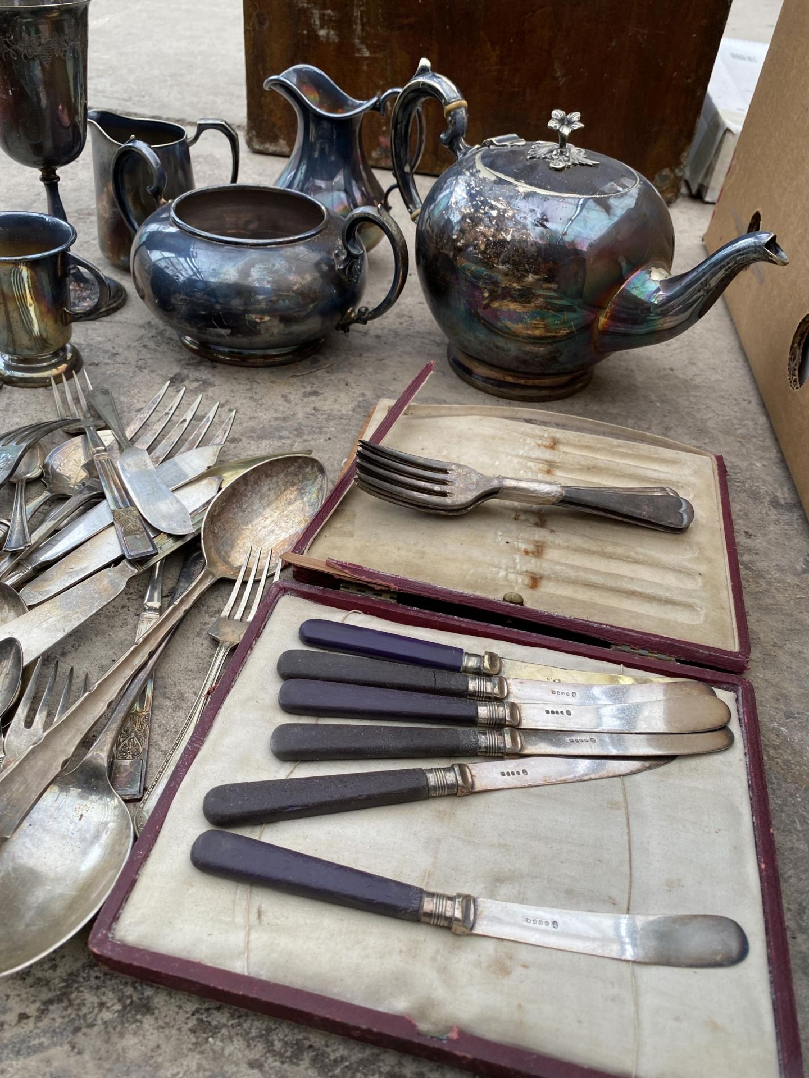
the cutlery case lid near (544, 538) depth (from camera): 505 mm.
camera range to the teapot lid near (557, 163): 565 mm.
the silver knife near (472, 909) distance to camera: 377 mm.
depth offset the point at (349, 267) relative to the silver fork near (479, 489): 110 mm.
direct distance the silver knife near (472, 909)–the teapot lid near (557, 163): 353 mm.
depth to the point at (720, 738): 423 mm.
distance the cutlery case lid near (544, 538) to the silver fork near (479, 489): 34 mm.
